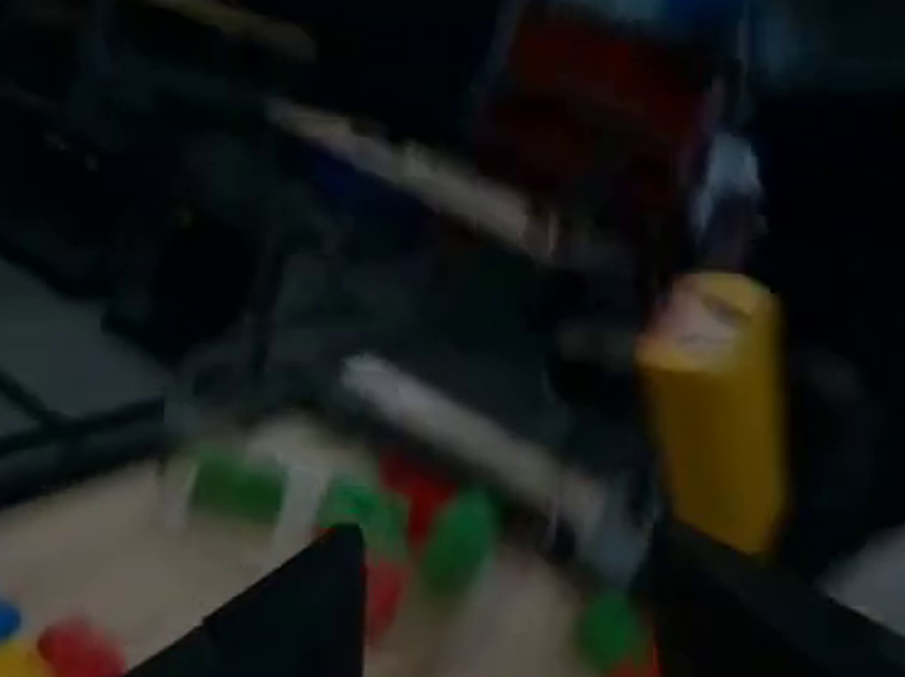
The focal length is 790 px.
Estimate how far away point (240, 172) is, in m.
3.56
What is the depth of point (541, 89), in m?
3.83
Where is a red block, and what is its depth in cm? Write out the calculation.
Location: (77, 648)
Edges: (51, 670), (110, 641)
Size in pixels = sqrt((110 - 51)^2 + (670 - 641)^2) = 66 px
True size: about 2.9 cm
Depth = focal length * true size / size in pixels = 790 * 2.9 / 66 = 34.7 cm
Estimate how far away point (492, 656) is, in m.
0.53
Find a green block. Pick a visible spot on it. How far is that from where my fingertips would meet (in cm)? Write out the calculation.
Where the fingertips would meet: at (516, 565), depth: about 11.0 cm
Green block: at (463, 534), depth: about 54.5 cm
Ahead = object depth - fingertip depth = 54.5 - 11.0 = 43.5 cm
Right of the fingertips: about 0.4 cm
Down from the fingertips: about 5.4 cm
Total distance = sqrt(ahead^2 + right^2 + down^2) = sqrt(43.5^2 + 0.4^2 + 5.4^2) = 43.8 cm
